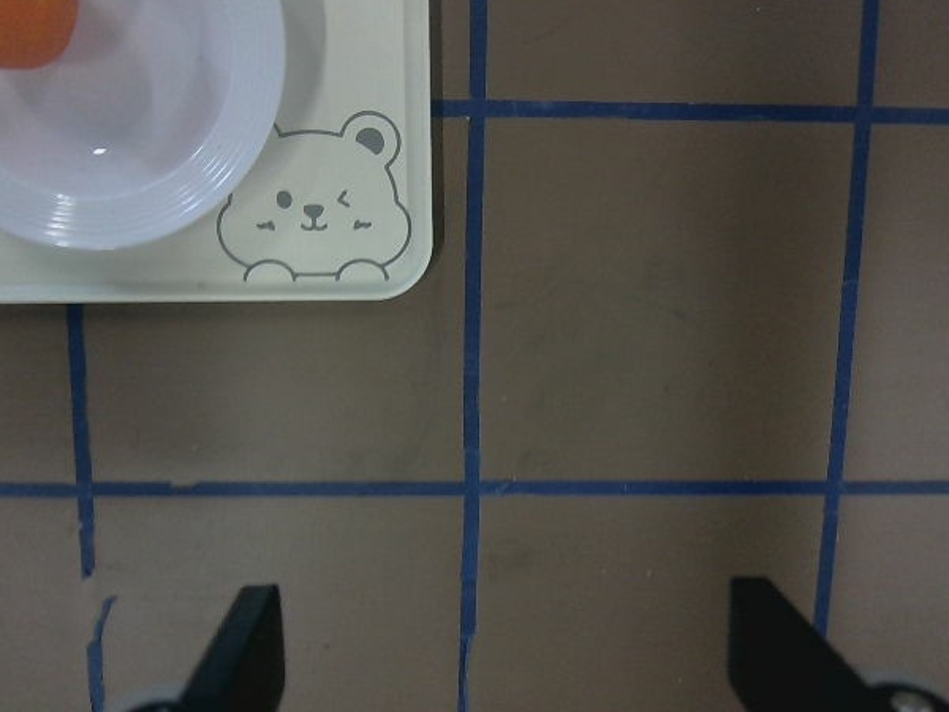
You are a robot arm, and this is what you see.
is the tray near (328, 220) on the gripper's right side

Nope.

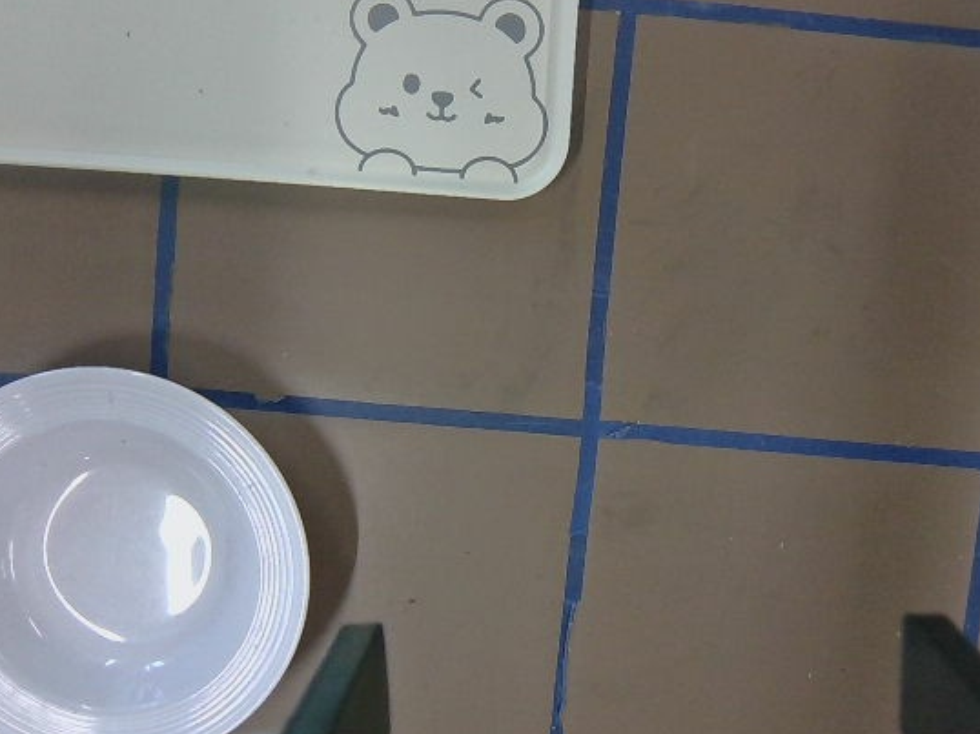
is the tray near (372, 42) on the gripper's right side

Nope.

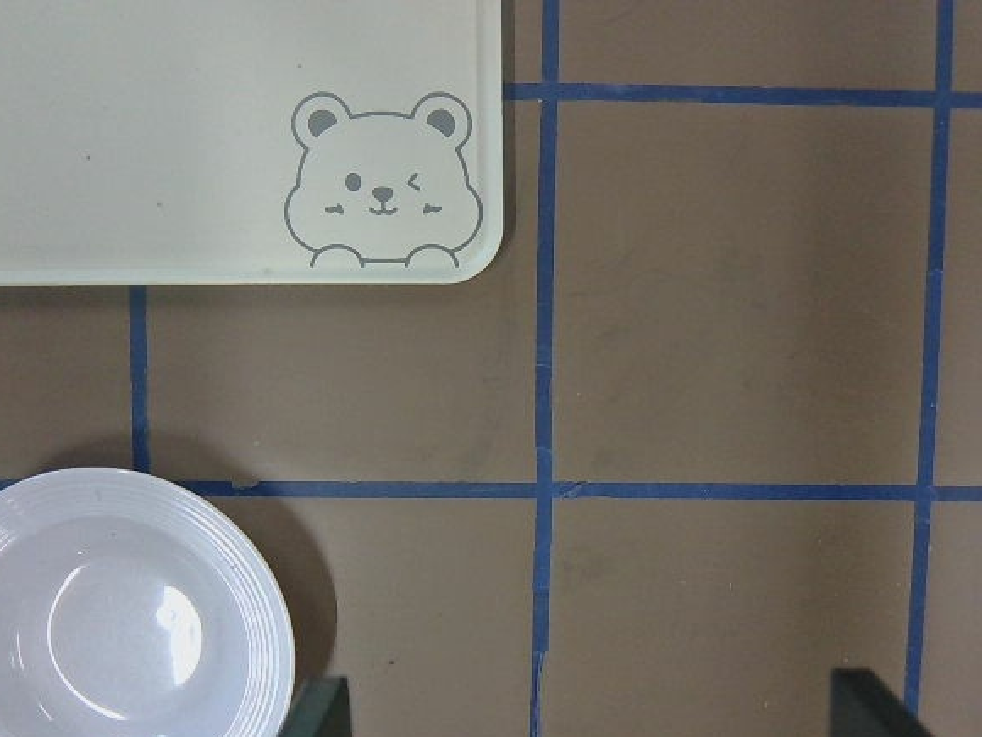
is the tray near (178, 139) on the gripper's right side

Nope.

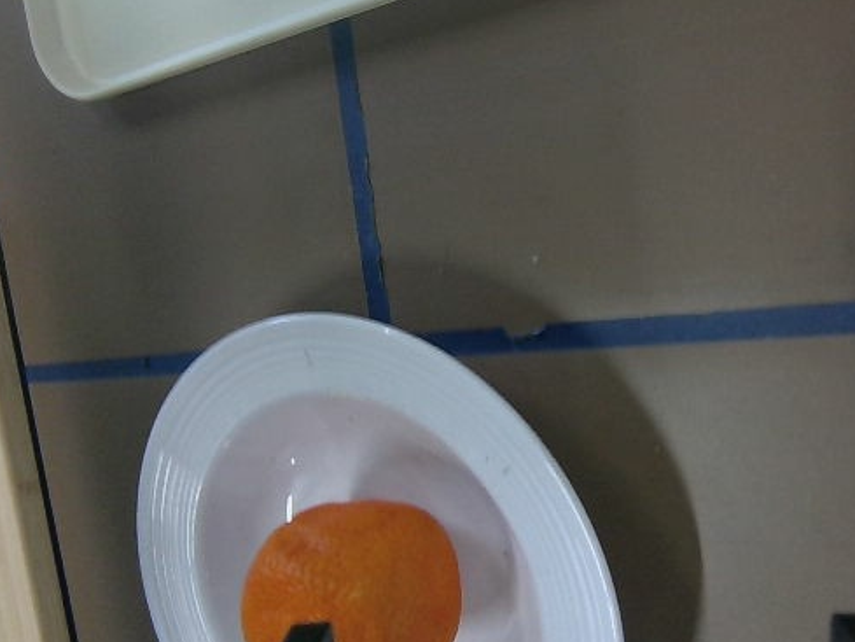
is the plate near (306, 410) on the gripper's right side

Nope.

